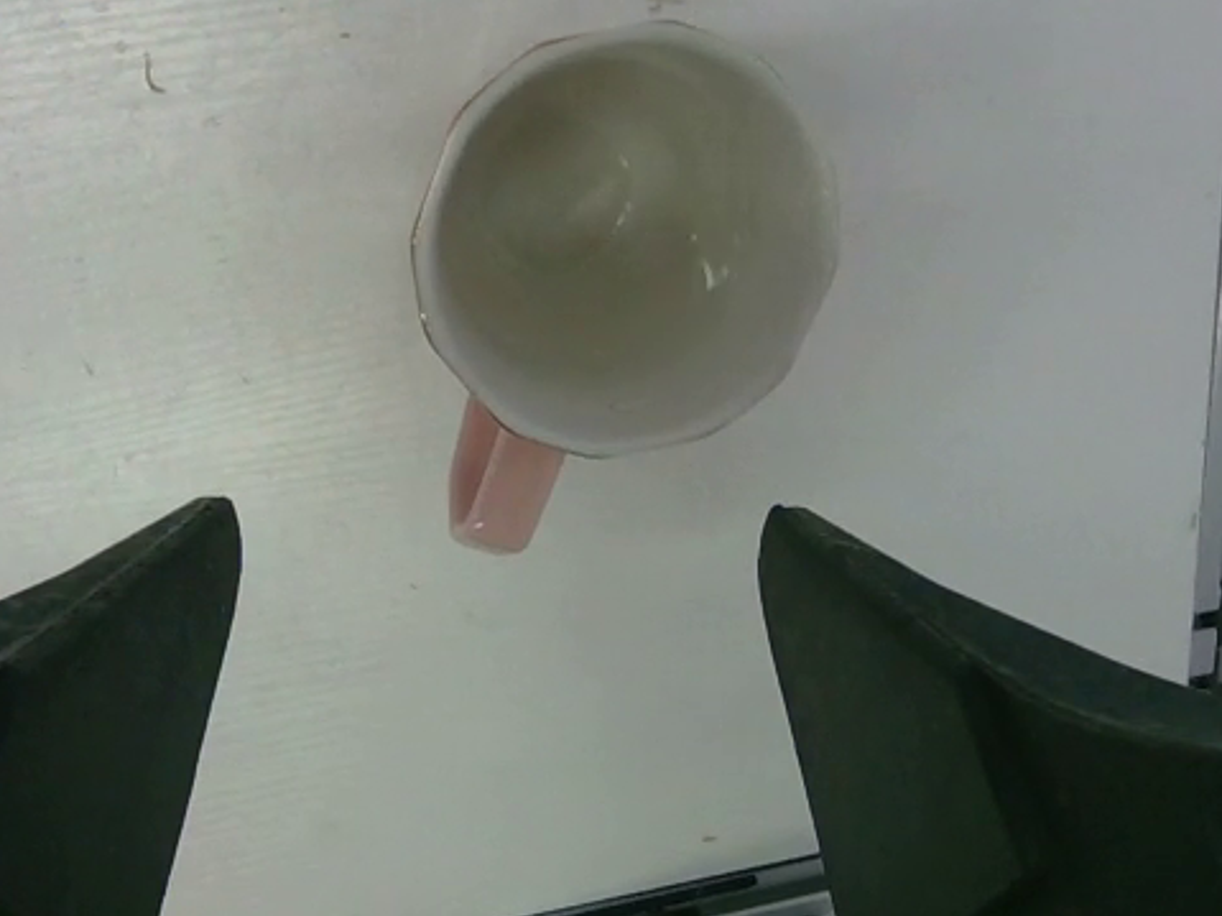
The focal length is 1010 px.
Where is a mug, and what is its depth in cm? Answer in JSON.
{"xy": [628, 236], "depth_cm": 30.1}
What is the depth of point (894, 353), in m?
0.326
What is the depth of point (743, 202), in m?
0.208
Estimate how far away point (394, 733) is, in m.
0.342
